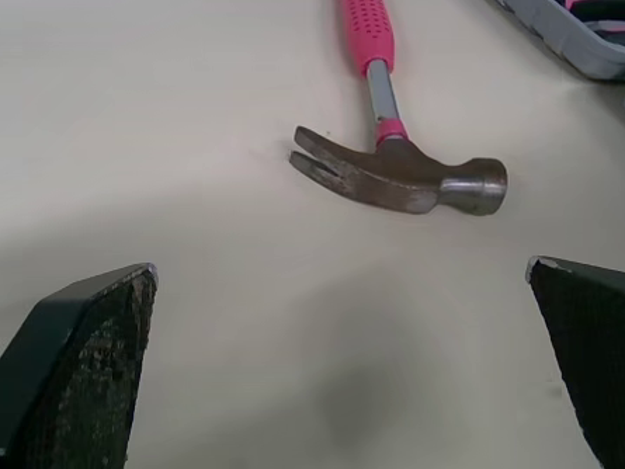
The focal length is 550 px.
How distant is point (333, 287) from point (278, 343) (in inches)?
1.03

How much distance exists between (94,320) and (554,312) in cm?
7.5

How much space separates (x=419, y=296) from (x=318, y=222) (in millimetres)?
40

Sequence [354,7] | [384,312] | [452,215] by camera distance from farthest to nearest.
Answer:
[354,7]
[452,215]
[384,312]

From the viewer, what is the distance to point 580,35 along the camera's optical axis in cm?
26.1

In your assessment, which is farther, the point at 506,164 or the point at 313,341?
the point at 506,164

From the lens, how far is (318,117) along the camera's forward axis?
0.709ft

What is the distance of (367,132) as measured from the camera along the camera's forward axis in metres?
0.21

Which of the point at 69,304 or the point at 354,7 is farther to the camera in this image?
the point at 354,7

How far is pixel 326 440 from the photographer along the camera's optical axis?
0.13 m

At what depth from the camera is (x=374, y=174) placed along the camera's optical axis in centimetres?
18.4

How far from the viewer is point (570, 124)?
24.1 cm

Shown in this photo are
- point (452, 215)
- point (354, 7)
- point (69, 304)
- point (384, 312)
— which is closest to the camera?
point (69, 304)

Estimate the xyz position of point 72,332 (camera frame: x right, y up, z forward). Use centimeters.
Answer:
(-2.9, -1.2, 6.7)

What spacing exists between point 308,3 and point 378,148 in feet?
0.38

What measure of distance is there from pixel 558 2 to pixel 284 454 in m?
0.27

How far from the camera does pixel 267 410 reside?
133mm

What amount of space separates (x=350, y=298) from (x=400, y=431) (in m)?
0.04

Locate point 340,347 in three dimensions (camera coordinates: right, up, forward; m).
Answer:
(0.007, -0.030, 0.149)

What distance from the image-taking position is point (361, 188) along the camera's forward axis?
0.614 feet

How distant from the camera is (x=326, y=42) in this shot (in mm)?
251

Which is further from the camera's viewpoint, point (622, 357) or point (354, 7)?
point (354, 7)

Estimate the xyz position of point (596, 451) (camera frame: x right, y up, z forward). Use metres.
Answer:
(0.043, -0.033, 0.085)
